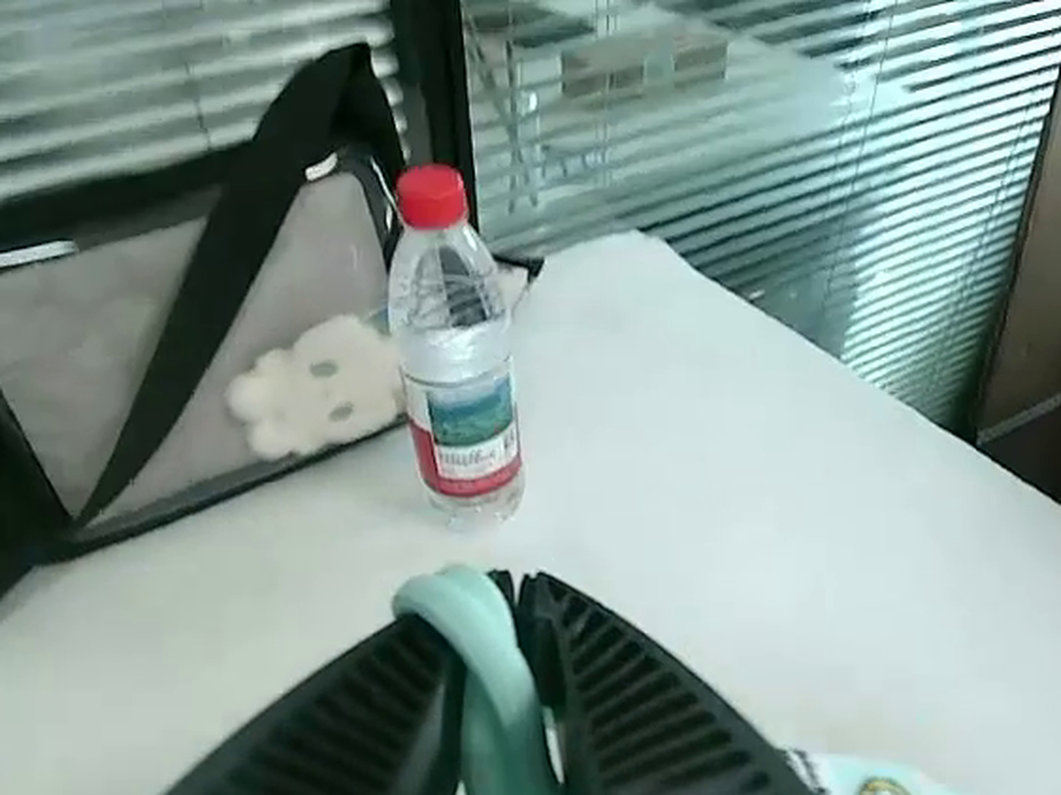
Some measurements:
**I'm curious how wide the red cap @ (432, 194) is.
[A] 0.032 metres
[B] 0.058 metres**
[A] 0.032 metres

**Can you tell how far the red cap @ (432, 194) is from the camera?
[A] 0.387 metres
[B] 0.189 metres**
[A] 0.387 metres

